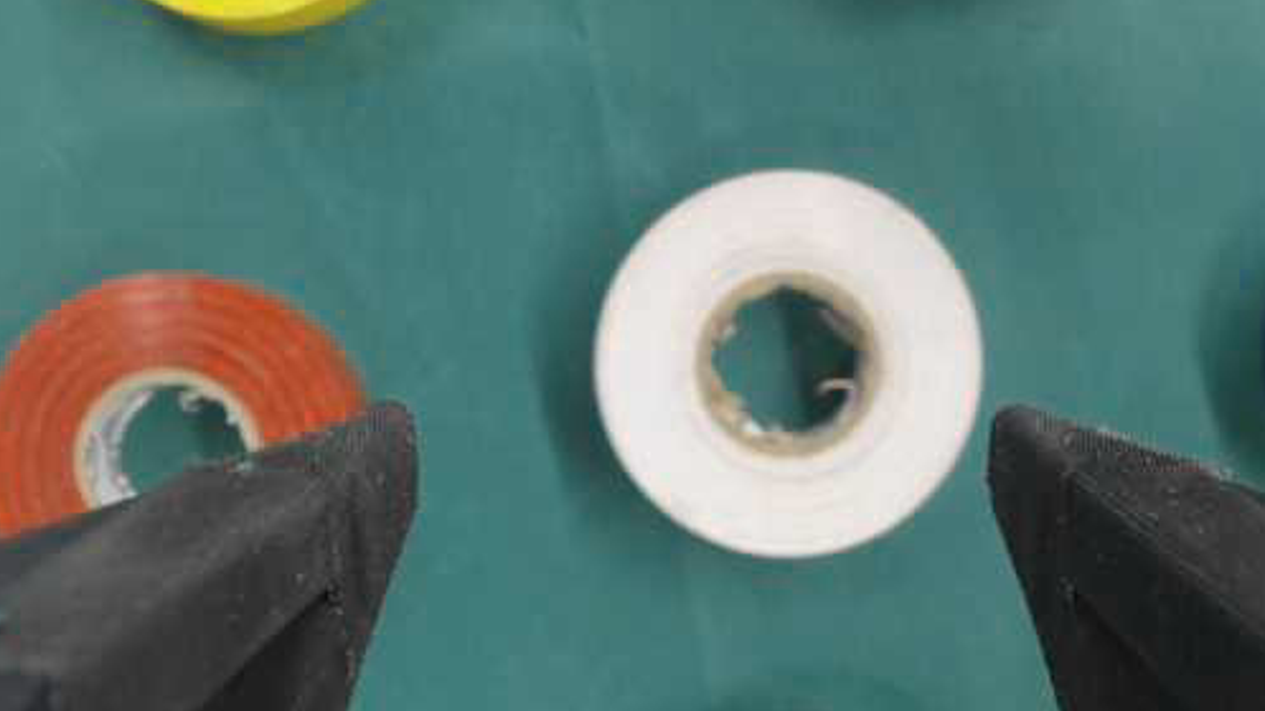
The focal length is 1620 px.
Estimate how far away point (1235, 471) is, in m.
0.34
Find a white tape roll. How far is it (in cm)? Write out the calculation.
Position in the image: (758, 491)
Edges: (652, 500), (925, 227)
Size in the image = √((925 − 652)² + (500 − 227)²) = 386 px
True size ≈ 7.7 cm
Depth = focal length × true size / size in the image = 1620 × 7.7 / 386 = 32.3 cm
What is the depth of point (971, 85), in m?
0.34
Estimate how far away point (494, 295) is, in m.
0.34
